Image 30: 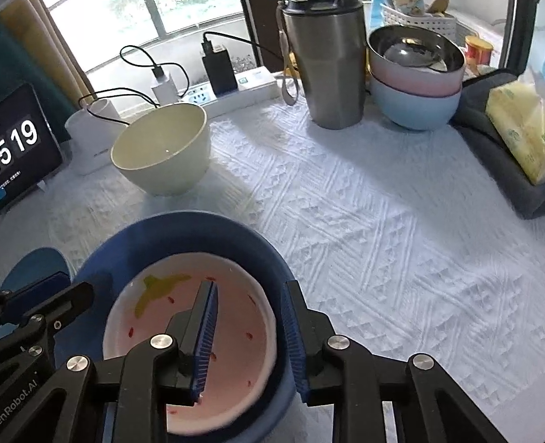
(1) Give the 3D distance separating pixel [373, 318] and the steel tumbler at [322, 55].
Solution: About 253 millimeters
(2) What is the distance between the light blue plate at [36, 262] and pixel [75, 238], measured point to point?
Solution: About 64 millimeters
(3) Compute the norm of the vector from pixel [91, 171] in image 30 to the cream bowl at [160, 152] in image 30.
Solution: About 136 millimeters
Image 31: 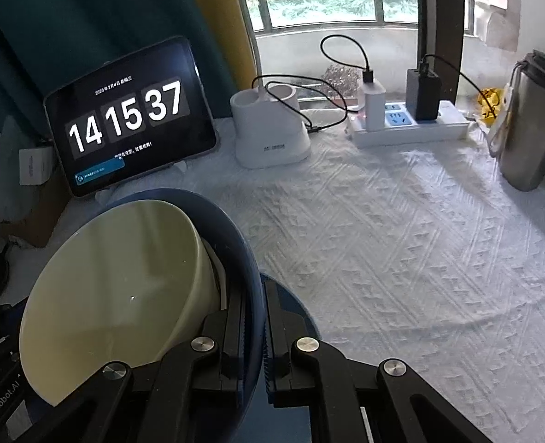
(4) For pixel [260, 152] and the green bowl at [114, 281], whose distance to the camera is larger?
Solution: Pixel [260, 152]
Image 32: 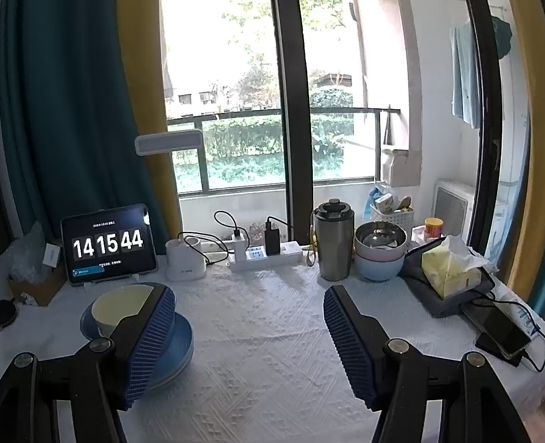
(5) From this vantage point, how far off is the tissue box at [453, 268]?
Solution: About 469 millimeters
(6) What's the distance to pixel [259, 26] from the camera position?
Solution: About 1781 millimeters
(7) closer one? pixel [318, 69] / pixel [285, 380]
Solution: Pixel [285, 380]
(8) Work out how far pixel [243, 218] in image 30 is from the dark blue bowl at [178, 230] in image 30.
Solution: About 100 millimeters
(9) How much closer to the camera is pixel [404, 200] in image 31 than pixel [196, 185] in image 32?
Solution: 1939 millimeters
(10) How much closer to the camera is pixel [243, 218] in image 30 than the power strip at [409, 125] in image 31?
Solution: 60 millimeters
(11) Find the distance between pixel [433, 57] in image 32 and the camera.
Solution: About 1899 millimeters
